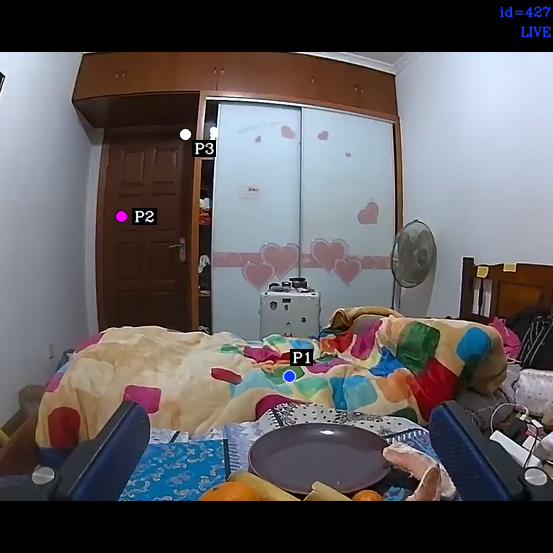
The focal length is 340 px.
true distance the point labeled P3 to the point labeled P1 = 2563 millimetres
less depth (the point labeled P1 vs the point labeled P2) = the point labeled P1
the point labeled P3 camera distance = 2750 millimetres
